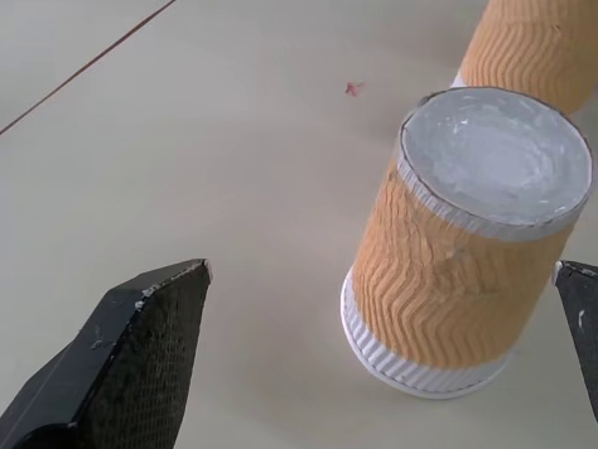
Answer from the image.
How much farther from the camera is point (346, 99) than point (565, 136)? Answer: 0.145 m
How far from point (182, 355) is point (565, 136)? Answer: 0.115 m
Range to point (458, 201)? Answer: 0.123 m
